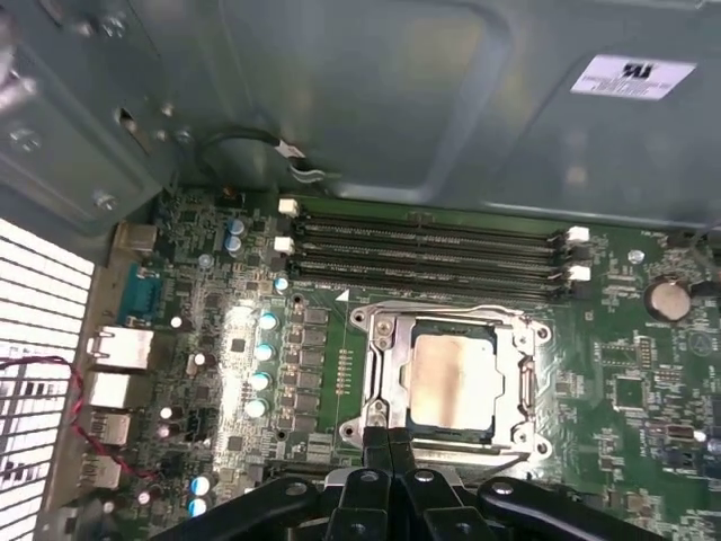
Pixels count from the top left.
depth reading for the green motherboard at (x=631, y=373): 0.226 meters.
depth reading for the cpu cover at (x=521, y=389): 0.216 meters.
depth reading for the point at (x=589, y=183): 0.204 meters.
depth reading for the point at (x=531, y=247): 0.237 meters.
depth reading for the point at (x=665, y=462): 0.216 meters.
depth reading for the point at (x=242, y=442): 0.212 meters.
